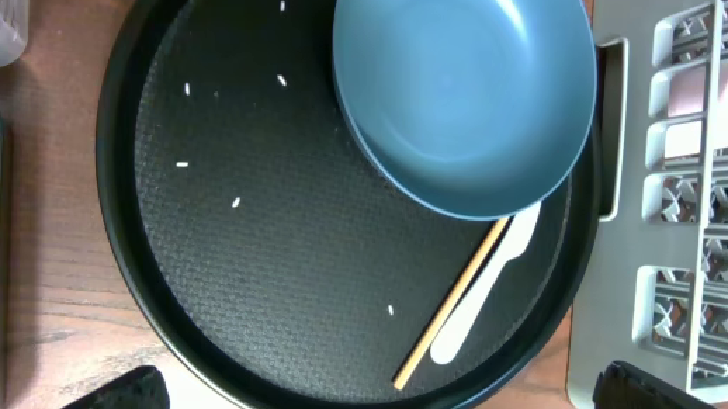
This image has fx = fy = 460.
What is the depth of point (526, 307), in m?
0.371
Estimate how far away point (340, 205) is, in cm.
30.4
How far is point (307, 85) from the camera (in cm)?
29.1
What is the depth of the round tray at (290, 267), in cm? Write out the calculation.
Real size ≈ 33.8 cm
Opposite edges: (106, 76), (536, 350)
Size in pixels = √((536 - 106)² + (350 - 76)²) = 510 px
Depth = focal length · real size / size in pixels = 460 · 33.8 / 510 = 30.5 cm
